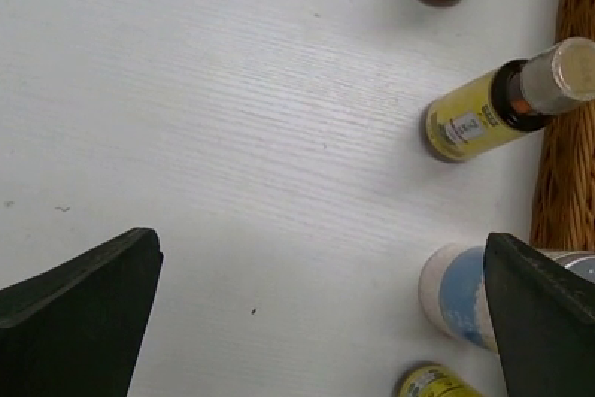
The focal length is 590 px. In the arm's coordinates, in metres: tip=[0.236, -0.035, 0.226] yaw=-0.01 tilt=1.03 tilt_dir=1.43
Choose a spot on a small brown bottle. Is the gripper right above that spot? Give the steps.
Small brown bottle: pixel (515, 99)
Where the gripper would land: (256, 251)
Offset right in the image ≈ 0.108 m
Offset up in the image ≈ 0.070 m
Image right, in the arm's axes = (cos(yaw), sin(yaw)) = (cos(-0.01), sin(-0.01)) = (1.000, -0.010)
Image up, in the arm's axes = (-sin(yaw), cos(yaw)) = (0.010, 1.000)
Move = offset right × image right + offset up × image up = 0.108 × (1.000, -0.010) + 0.070 × (0.010, 1.000) = (0.109, 0.069) m
New position = tip + move = (0.236, -0.035) + (0.109, 0.069) = (0.345, 0.034) m
Length of the move = √(0.109² + 0.069²) = 0.129 m
Lined up (within 0.02 m)? 0.129 ≥ 0.02, so no
